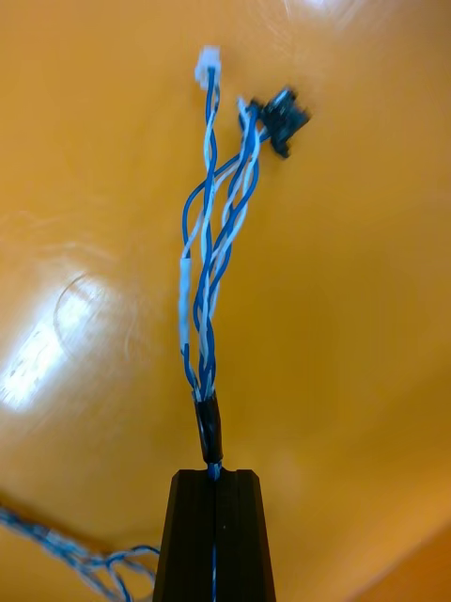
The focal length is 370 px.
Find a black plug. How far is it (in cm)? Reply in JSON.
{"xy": [282, 118], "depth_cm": 9.2}
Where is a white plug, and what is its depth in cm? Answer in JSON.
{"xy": [209, 66], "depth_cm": 9.1}
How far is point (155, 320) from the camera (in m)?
0.111
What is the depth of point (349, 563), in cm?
13.7
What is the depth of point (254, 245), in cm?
10.4
